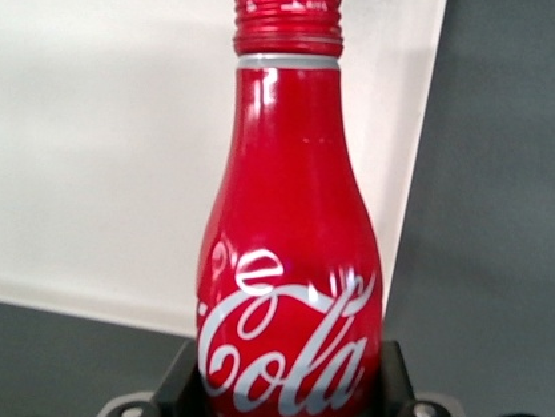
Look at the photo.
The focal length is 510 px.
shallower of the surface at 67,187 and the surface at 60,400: the surface at 67,187
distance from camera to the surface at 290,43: 5 inches
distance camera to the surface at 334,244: 5 inches
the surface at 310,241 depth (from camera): 5 inches
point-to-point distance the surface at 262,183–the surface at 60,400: 11 inches
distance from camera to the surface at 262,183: 5 inches
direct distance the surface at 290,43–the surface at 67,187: 8 inches
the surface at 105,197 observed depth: 11 inches
